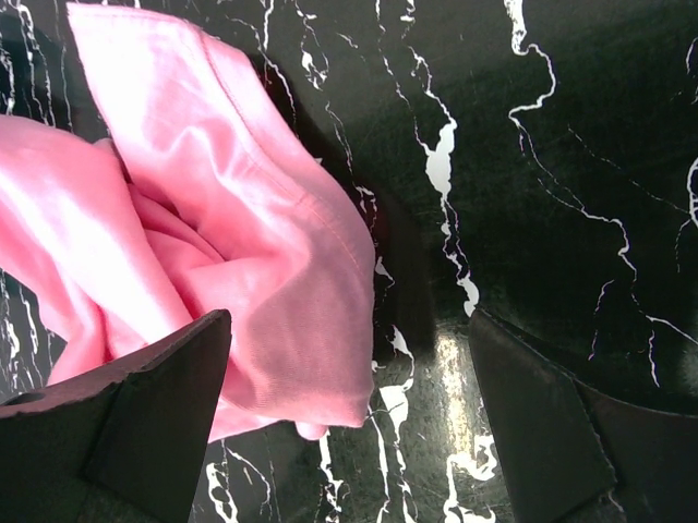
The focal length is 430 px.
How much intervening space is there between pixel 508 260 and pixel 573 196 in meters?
0.032

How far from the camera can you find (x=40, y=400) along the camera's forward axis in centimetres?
7.4

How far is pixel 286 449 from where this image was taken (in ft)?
0.782

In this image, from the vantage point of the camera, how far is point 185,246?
0.654 feet

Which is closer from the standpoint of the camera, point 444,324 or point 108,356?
point 444,324

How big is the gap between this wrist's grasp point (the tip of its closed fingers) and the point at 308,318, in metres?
0.018

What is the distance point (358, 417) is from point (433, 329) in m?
0.049

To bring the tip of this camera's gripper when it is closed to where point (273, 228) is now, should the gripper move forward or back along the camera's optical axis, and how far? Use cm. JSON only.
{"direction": "forward", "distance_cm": 2.2}

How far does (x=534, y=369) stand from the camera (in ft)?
0.316

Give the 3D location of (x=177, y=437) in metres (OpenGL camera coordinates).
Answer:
(-0.043, -0.042, -0.104)

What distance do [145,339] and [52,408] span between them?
0.124 metres

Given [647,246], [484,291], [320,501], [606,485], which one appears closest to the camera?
[606,485]

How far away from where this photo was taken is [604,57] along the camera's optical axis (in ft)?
0.452

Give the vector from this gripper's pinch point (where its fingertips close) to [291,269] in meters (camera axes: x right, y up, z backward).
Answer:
(-0.022, 0.018, -0.014)

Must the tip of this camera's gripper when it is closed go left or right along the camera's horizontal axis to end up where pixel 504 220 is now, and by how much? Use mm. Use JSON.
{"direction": "right", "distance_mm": 59}

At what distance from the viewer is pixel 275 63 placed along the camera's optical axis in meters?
0.211

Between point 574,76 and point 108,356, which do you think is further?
point 108,356

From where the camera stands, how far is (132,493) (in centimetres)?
8.4

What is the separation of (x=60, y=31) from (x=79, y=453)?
368 mm

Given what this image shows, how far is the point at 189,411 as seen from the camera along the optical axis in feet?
0.367

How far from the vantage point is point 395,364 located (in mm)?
194

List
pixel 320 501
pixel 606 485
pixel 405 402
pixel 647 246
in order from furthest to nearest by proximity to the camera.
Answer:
pixel 320 501 > pixel 405 402 > pixel 647 246 > pixel 606 485

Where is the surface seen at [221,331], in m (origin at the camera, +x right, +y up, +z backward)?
(-0.043, -0.021, -0.140)

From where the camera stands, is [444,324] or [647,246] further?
[444,324]

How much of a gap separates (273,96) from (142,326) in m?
0.126

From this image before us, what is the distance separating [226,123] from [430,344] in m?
0.134

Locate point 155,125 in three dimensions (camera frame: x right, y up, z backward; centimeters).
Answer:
(-9.5, 6.8, -20.4)
